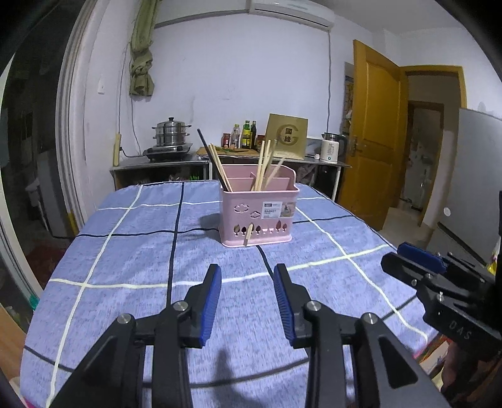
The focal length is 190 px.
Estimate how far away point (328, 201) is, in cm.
63.3
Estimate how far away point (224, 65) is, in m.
1.294
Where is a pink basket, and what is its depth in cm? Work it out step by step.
Position in the image: (269, 208)
Opposite edges: (220, 205), (295, 207)
Apparent size = √((295 − 220)² + (207 − 205)²) = 75 px
True size ≈ 14.3 cm
Distance from the camera = focal length × true size / apparent size = 190 × 14.3 / 75 = 36.2 cm
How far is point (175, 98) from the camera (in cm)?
136.8
